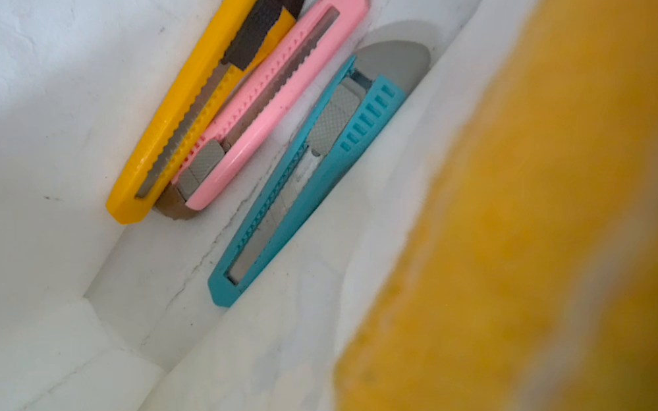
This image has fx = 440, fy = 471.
### Please compare the point at (135, 348) and the point at (322, 152) and say which is nearer to the camera.
That's the point at (322, 152).

### What's the depth of the point at (186, 144) in this frame? [centimetres] Roughly is fine.
Maybe 26cm.

### Can you tell how far the point at (367, 87) is from the camera? [centimetres] Roughly is fine.
Around 23cm.

### i need the depth for the point at (141, 326)
[centimetres] Roughly is fine.
About 28cm from the camera.

